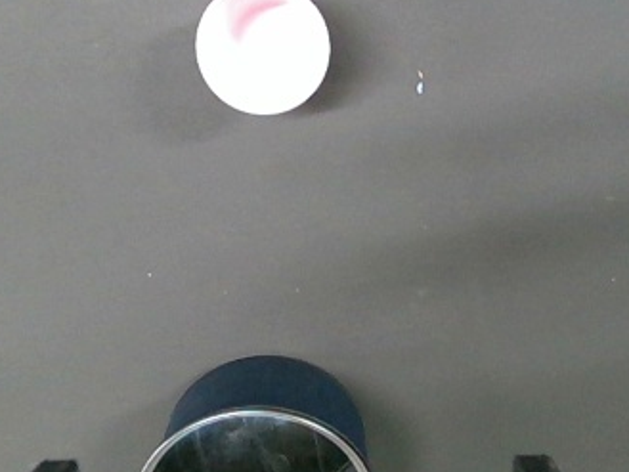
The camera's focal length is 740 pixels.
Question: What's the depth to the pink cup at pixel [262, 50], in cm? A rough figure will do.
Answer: Looks like 48 cm.

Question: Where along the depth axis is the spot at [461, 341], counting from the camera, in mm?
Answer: 571 mm, roughly.

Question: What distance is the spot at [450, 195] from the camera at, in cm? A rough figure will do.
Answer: Maybe 53 cm.

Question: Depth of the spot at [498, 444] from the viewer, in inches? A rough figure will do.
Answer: Roughly 24 in from the viewpoint.

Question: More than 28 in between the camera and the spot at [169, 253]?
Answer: No

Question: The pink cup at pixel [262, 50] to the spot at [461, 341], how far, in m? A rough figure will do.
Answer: About 0.27 m apart.

